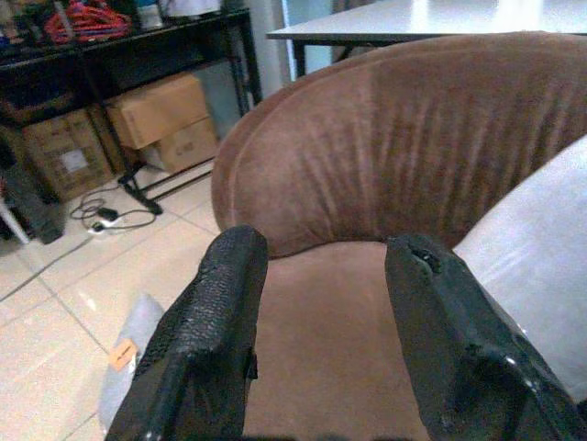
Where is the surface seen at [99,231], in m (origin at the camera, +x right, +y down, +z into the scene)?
(-0.843, 0.053, 1.571)

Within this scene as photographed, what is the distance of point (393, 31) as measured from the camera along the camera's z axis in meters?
0.828

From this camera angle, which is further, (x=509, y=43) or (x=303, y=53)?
(x=303, y=53)

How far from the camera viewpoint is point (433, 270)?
2.99 inches

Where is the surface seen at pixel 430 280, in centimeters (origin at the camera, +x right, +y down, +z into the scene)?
(2.6, 1.2, 7.4)

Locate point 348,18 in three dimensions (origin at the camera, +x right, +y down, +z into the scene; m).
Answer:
(0.143, -0.580, 1.078)

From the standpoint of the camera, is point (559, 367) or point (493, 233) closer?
point (559, 367)

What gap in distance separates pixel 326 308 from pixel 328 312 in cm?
1.1

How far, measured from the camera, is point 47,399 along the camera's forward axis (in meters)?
1.001

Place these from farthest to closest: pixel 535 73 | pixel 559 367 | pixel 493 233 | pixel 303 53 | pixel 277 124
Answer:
pixel 303 53 > pixel 277 124 > pixel 535 73 > pixel 493 233 > pixel 559 367

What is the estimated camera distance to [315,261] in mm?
743

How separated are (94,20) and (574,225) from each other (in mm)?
1662

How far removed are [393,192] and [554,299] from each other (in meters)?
0.387

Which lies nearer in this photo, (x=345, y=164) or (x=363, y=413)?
(x=363, y=413)

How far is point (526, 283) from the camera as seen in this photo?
0.383 m

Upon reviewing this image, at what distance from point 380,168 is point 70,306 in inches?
45.84

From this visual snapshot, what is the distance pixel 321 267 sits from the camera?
719 mm

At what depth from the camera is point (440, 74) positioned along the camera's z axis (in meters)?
0.650

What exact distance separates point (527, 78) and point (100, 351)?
124.6 cm

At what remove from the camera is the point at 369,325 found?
22.77 inches

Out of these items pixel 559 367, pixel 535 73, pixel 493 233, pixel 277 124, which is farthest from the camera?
pixel 277 124

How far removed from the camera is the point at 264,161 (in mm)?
699

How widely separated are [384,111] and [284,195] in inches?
9.57
